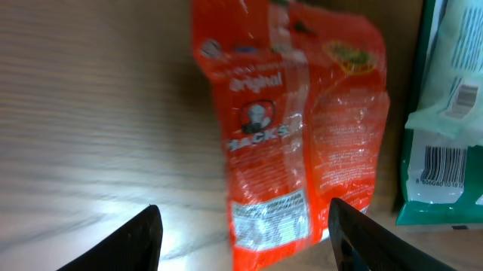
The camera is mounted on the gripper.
<question>Is the barcode near (x=463, y=102) leftwards compared to the claw? Reply YES or NO.</question>
<answer>NO</answer>
<question>From the fingertips, how far forward (along the gripper axis) is the teal packet near (x=441, y=169)?</question>
<answer>90 mm</answer>
<question>Does reaching the teal packet near (x=441, y=169) mean moving the hand left or right?</question>
<answer>Right</answer>
<question>If I want the jaws centered on the barcode near (x=463, y=102) vertically in the wrist view, how far up or down do I go?</question>
<answer>23 mm up</answer>
